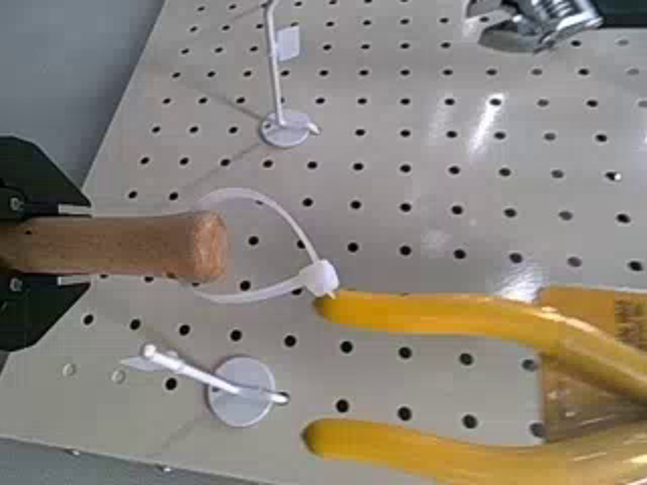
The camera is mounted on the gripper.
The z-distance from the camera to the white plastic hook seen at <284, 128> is 29.5 cm.
